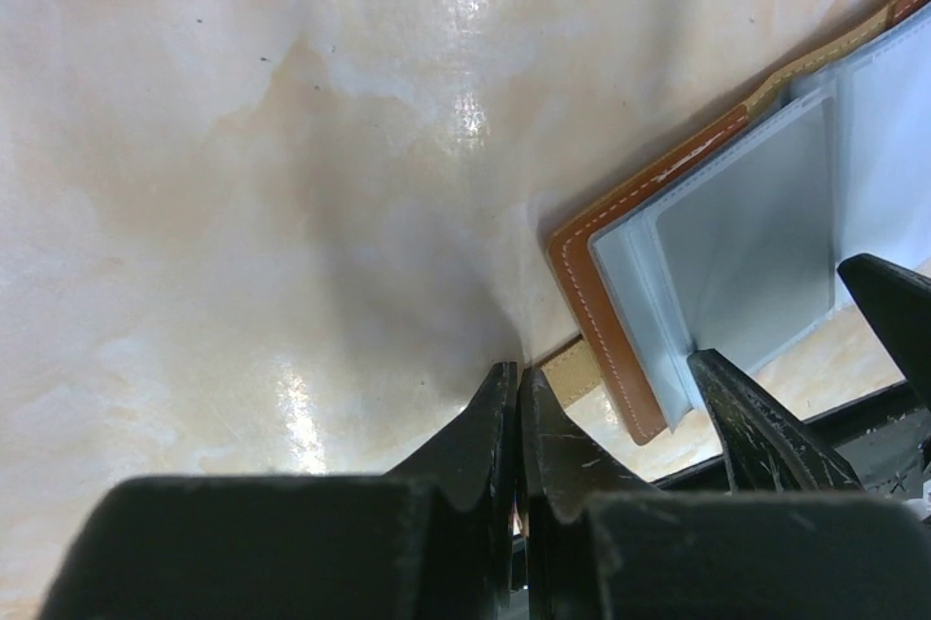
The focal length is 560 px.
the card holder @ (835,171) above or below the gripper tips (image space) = Above
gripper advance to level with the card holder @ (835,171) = 45 mm
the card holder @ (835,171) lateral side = Right
